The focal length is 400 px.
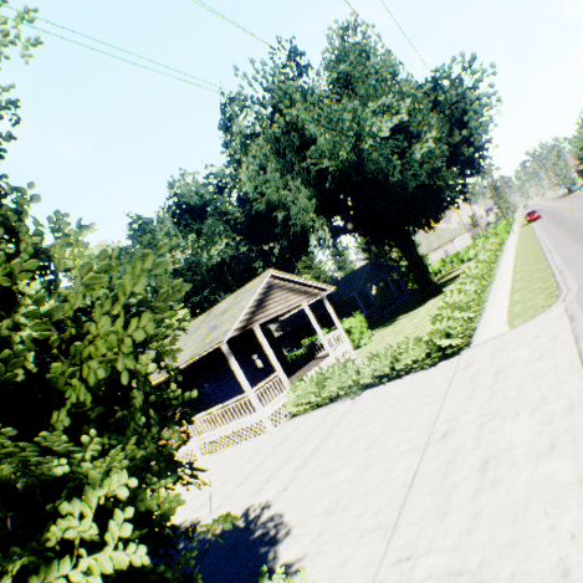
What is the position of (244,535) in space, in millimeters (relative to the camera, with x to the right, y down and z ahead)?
(-1082, 5593, 8638)

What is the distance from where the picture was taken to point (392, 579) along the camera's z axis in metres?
4.93

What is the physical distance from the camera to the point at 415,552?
17.0 feet

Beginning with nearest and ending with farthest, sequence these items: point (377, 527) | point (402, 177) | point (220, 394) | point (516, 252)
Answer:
point (377, 527) < point (220, 394) < point (402, 177) < point (516, 252)

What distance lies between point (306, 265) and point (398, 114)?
41267mm

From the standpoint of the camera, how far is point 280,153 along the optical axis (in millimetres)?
31410

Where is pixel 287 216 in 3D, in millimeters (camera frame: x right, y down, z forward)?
(-202, -5152, 28972)

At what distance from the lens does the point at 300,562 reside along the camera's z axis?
6.46 meters

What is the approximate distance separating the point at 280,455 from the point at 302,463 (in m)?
2.06

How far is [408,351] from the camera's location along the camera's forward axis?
14241mm

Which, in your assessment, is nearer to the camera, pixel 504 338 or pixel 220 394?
pixel 504 338

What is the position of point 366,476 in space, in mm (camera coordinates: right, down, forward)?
(1638, 4068, 8265)

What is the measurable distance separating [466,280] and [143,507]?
23.2m

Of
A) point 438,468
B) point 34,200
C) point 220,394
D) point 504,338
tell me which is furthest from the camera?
point 220,394

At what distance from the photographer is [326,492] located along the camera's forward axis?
8523mm

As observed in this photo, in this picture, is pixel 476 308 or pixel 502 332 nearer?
pixel 502 332

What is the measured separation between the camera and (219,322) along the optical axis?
19.0m

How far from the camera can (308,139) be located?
28914mm

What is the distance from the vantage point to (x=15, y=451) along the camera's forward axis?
2.06 metres

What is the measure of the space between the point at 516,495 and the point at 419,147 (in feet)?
79.2

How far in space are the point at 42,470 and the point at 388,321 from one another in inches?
1309

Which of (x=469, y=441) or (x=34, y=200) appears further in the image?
(x=469, y=441)

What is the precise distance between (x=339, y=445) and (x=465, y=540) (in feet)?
20.6
